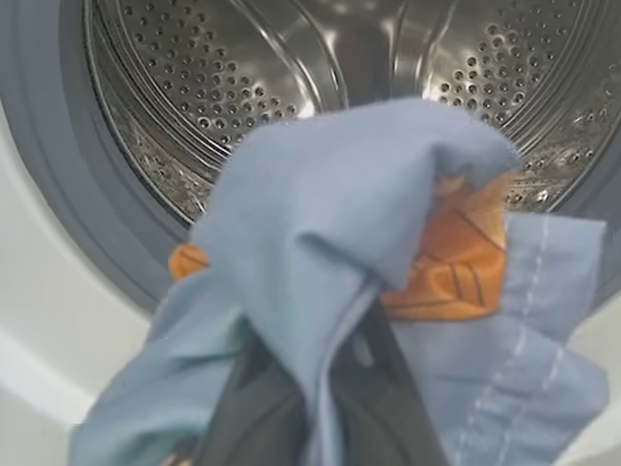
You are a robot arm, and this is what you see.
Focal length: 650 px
Prompt: depth from camera for the spot at (393, 19)
Measure in meters. Leave out the unit.
Response: 0.573

Prompt: please estimate depth for the spot at (216, 19)
Measure in meters. Leave out the unit.
Response: 0.580

Prompt: Quick one: depth of the spot at (493, 90), in meters? Leave out the unit.
Response: 0.621

Prompt: Depth estimate for the spot at (593, 184), please. Measure in meters. Leave out the unit.
Response: 0.350

